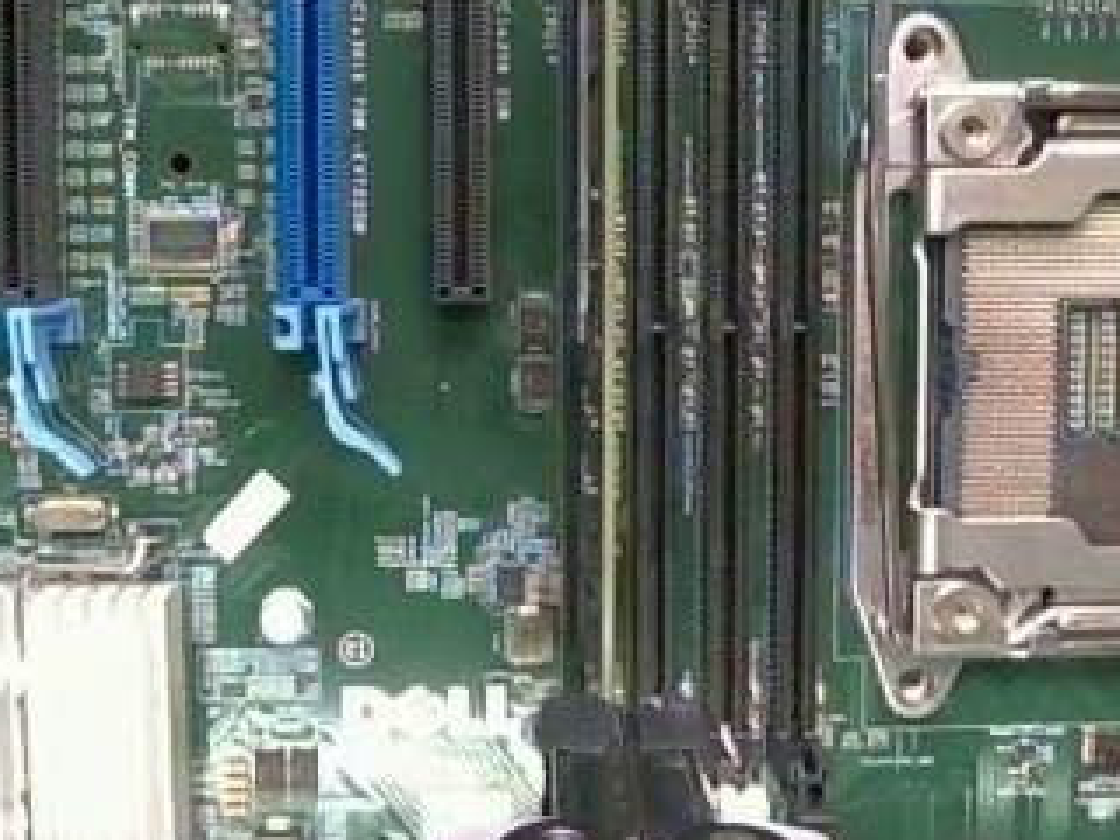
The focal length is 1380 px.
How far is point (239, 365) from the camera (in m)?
0.198
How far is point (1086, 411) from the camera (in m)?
0.201
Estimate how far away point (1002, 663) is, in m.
0.204
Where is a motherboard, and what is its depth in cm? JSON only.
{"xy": [579, 54], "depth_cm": 19.6}
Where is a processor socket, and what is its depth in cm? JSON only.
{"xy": [1107, 278], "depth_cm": 19.9}
